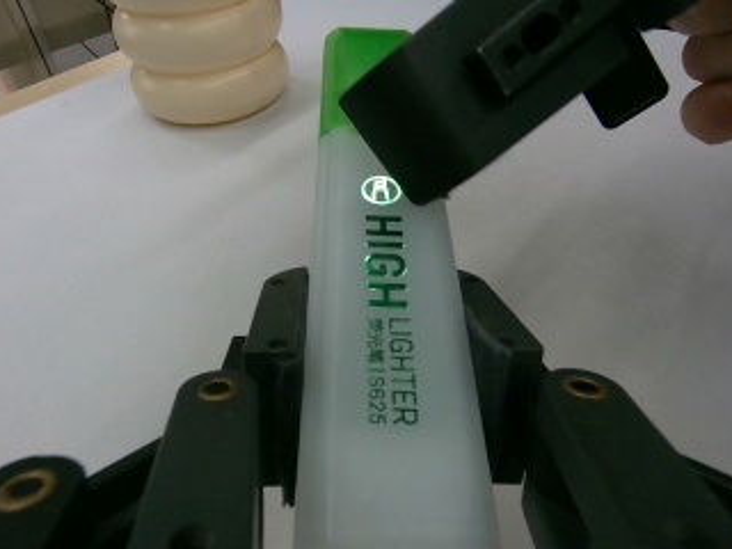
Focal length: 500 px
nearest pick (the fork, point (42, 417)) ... not in this picture
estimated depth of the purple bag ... purple bag not found
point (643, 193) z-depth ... 0.259 m
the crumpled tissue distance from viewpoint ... no crumpled tissue visible
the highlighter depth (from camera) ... 0.078 m
